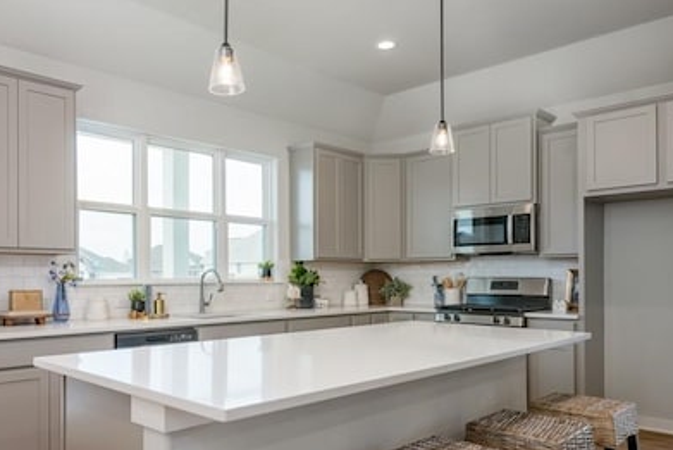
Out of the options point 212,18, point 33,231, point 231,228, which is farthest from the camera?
point 231,228

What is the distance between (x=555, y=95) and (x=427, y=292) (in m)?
2.08

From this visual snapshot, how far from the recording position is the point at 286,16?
161 inches

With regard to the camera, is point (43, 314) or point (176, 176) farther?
point (176, 176)

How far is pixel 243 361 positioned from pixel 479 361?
836 millimetres

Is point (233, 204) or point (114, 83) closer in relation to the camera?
point (114, 83)

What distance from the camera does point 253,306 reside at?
16.7 ft

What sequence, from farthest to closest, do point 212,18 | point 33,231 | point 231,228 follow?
point 231,228 → point 212,18 → point 33,231

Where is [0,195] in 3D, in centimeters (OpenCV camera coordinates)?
(-197, -18, 316)

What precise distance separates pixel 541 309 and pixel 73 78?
13.5 ft

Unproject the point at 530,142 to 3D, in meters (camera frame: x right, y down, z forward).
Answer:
(1.55, -0.65, 5.04)

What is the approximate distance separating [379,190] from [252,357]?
4.08 m

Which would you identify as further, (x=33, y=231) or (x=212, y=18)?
(x=212, y=18)

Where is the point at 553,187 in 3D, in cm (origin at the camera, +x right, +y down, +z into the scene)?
(172, -28, 499)

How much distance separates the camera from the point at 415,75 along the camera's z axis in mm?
5428

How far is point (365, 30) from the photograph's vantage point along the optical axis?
4410mm

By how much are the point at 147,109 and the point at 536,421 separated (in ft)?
11.3

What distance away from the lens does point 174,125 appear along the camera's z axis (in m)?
4.58

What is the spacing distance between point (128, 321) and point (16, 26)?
78.4 inches

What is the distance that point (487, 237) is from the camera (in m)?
5.23

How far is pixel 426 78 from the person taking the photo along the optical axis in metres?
5.53

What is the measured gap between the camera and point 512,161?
5141 mm

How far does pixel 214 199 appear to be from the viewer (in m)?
4.99
